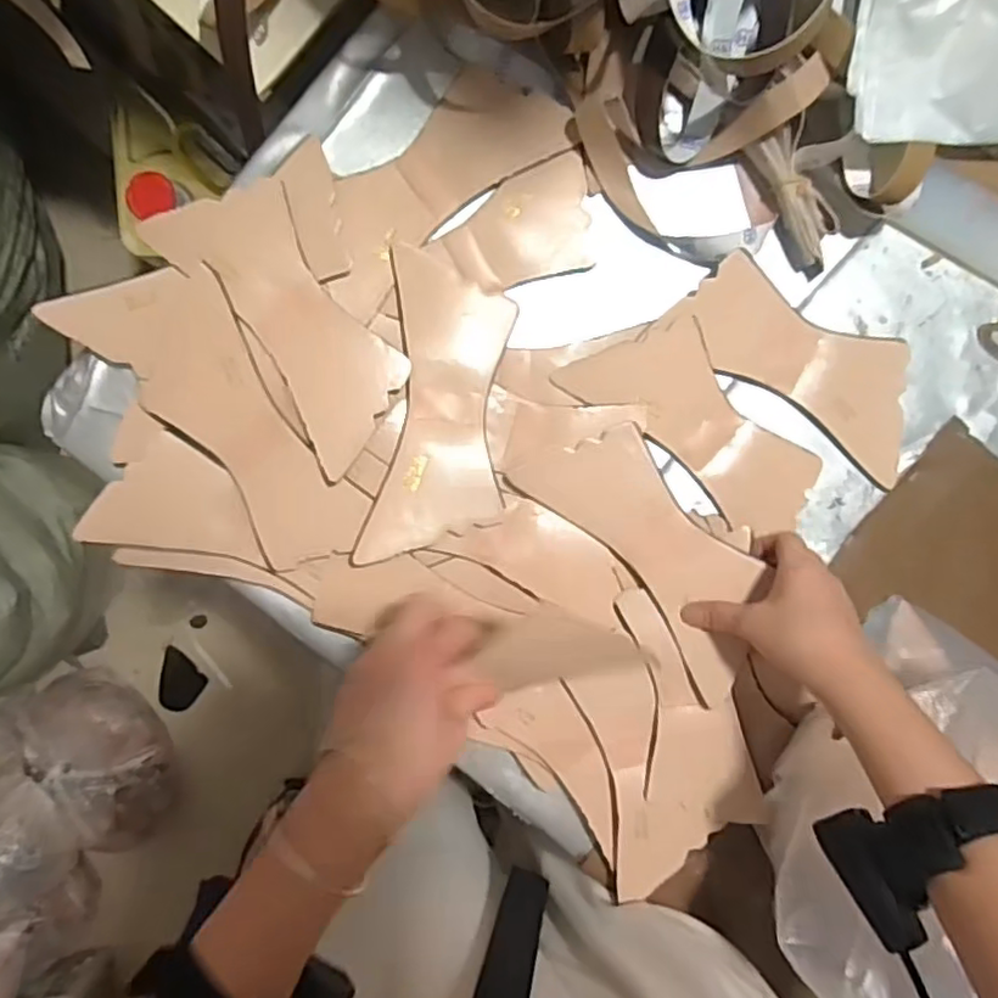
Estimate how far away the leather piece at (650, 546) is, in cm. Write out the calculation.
Endpoints: (532, 457), (732, 683)
Actual size ≈ 22.4 cm
Size in the image = sqrt((732 - 532)^2 + (683 - 457)^2) = 302 px
Focal length ≈ 730 px
Depth = focal length * actual size / size in the image = 730 * 22.4 / 302 = 54.1 cm
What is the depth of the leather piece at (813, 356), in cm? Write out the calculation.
Endpoints: (695, 291), (902, 436)
Actual size ≈ 19.0 cm
Size in the image = sqrt((902 - 695)^2 + (436 - 291)^2) = 253 px
Depth = focal length * actual size / size in the image = 730 * 19.0 / 253 = 54.8 cm
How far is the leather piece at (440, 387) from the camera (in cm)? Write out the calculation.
Endpoints: (434, 245), (392, 558)
Actual size ≈ 22.9 cm
Size in the image = sqrt((434 - 392)^2 + (558 - 245)^2) = 316 px
Depth = focal length * actual size / size in the image = 730 * 22.9 / 316 = 52.9 cm
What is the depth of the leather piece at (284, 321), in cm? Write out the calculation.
Endpoints: (157, 215), (351, 465)
Actual size ≈ 22.5 cm
Size in the image = sqrt((351 - 157)^2 + (465 - 215)^2) = 316 px
Depth = focal length * actual size / size in the image = 730 * 22.5 / 316 = 52.0 cm
